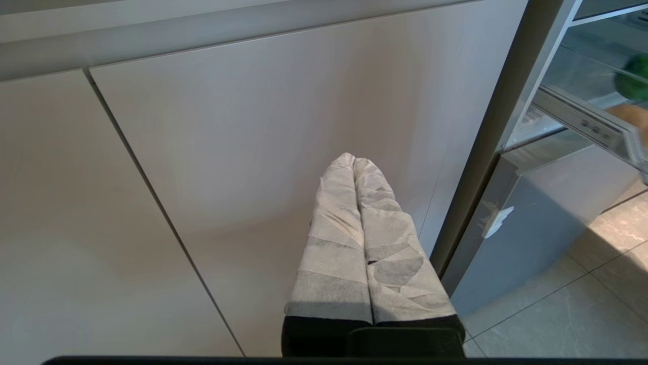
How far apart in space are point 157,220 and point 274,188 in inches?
6.11

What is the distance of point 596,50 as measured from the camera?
1.940 ft

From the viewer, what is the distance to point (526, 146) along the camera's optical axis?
648mm

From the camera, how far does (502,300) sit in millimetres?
1254

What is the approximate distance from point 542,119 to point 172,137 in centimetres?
66.0

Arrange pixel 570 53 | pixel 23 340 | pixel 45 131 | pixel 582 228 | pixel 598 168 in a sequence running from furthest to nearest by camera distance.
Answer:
pixel 582 228
pixel 598 168
pixel 570 53
pixel 23 340
pixel 45 131

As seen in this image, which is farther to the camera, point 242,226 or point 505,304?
point 505,304

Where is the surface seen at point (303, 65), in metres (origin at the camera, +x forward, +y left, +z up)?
(0.366, 0.021, 0.133)

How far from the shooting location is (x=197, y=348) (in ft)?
2.27

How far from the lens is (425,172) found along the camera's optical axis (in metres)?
0.61

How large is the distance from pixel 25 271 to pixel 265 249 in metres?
0.30

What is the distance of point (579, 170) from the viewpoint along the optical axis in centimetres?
71.1

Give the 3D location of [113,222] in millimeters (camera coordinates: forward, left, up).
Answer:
(397, 250, -43)

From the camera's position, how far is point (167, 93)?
324 millimetres

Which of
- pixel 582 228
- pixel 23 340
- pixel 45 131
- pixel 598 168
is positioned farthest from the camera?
pixel 582 228

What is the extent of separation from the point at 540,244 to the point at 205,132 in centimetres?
101.2

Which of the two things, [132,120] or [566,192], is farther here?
[566,192]

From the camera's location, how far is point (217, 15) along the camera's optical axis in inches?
12.05

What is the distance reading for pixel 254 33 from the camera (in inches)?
12.96

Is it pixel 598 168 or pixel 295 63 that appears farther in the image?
pixel 598 168

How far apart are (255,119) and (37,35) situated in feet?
0.64

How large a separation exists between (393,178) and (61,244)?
479mm

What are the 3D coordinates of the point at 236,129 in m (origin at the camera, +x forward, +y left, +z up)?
(0.383, 0.099, 0.066)
